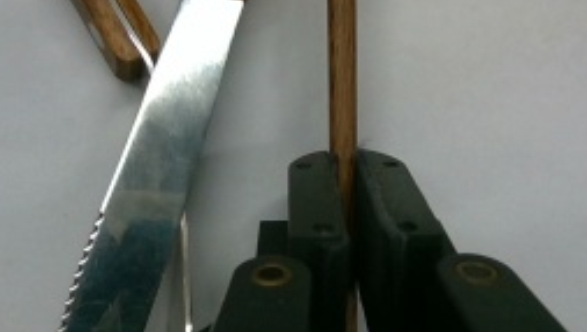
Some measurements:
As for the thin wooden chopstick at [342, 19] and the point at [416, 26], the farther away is the point at [416, 26].
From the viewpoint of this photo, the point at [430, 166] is 12 centimetres away.
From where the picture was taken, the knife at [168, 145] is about 10 centimetres away.
